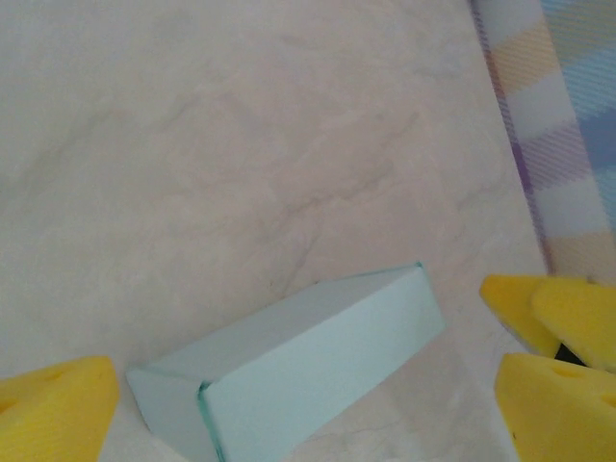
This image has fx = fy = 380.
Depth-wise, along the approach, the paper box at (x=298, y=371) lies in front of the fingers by 5.0 centimetres.
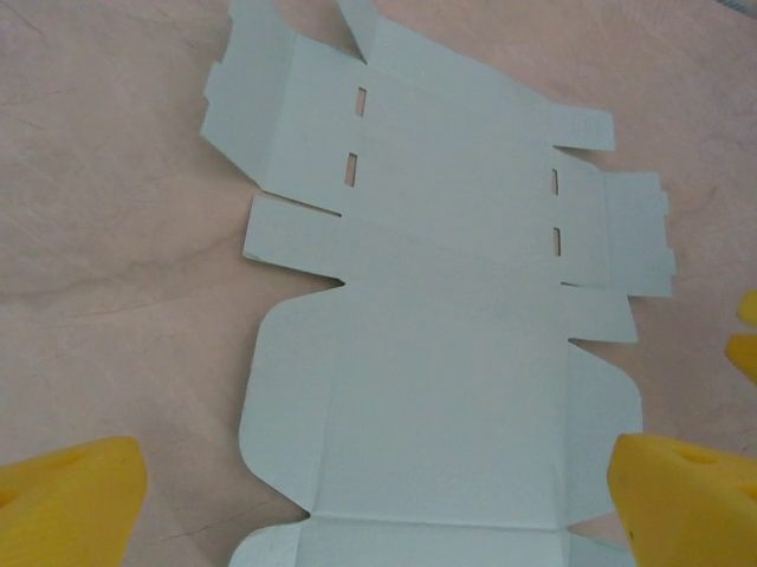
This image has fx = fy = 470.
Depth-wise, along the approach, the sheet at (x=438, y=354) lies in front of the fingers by 13.3 centimetres.
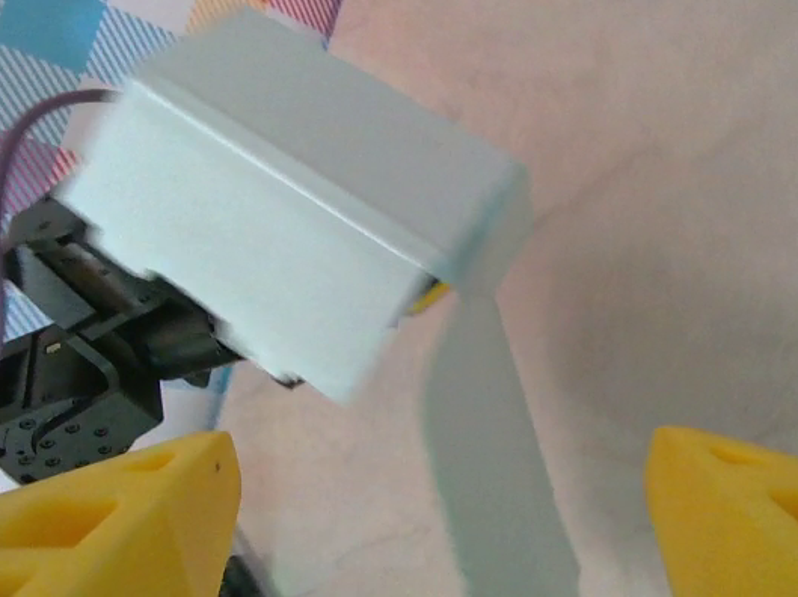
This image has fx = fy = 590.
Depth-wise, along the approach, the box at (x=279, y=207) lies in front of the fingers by 6.3 centimetres.
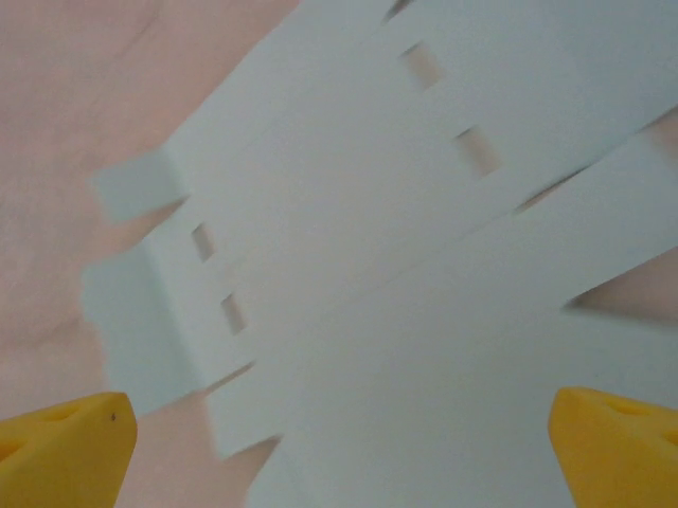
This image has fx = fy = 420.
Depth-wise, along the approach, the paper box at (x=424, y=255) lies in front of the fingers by 9.1 centimetres.
